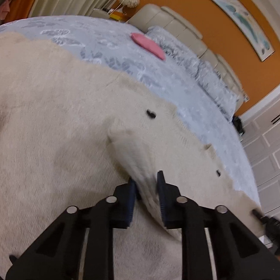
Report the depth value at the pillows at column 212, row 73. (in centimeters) 109.4 centimeters
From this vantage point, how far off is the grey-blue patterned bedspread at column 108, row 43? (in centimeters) 33.8 centimeters
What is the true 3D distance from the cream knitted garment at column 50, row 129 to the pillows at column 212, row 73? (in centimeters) 144.7 centimeters
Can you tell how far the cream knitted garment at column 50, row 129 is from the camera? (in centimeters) 11.4 centimeters
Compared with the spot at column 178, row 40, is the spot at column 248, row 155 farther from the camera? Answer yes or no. Yes
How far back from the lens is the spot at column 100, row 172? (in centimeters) 12.8 centimeters
